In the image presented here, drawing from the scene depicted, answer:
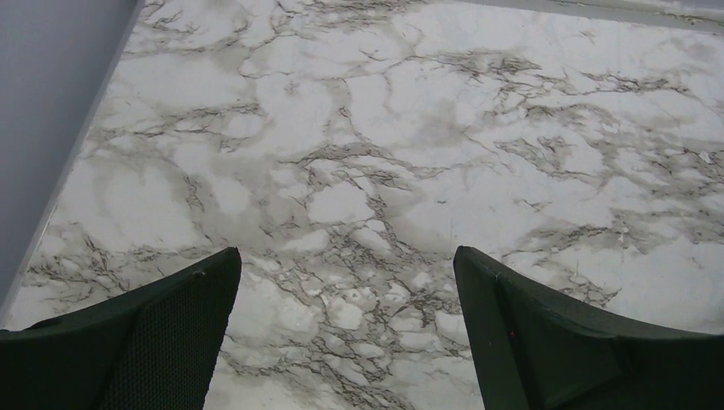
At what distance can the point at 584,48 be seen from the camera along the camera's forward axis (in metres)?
0.377

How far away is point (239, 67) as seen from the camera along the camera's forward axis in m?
0.383

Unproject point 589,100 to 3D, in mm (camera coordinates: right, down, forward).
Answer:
(220, -107, 360)

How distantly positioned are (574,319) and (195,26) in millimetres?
454

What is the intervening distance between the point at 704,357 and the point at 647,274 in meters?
0.334

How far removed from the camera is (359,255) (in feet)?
1.062

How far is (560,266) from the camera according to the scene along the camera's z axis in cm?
31.6

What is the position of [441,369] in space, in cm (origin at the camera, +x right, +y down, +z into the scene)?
(6.1, 12.8, 29.6)

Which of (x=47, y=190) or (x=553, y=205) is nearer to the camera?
(x=553, y=205)

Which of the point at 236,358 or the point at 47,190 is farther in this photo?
the point at 47,190

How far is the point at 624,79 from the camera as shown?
1.200 ft

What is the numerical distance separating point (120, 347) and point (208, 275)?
0.139ft

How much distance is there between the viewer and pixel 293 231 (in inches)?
13.04

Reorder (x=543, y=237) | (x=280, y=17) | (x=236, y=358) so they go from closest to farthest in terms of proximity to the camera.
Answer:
1. (x=236, y=358)
2. (x=543, y=237)
3. (x=280, y=17)

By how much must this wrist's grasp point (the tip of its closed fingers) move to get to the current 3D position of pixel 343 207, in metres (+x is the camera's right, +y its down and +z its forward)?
(-0.013, -0.021, 0.187)

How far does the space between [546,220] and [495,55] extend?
17.8 cm

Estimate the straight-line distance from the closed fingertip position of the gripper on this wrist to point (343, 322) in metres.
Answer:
0.176

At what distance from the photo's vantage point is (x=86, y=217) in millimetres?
341

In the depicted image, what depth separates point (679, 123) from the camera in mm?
350

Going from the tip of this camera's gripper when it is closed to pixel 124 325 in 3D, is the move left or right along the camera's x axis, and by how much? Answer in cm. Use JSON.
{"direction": "left", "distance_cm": 4.3}

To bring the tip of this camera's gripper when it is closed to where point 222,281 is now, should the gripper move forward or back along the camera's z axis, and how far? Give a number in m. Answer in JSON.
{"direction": "back", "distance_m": 0.020}

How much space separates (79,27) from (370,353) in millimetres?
441

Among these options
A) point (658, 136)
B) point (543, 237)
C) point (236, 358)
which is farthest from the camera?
point (658, 136)

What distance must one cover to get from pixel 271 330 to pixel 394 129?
21.3cm

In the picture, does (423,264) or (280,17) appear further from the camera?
(280,17)

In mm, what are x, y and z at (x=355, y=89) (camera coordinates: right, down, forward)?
(-10, -121, 371)

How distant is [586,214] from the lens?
12.90 inches
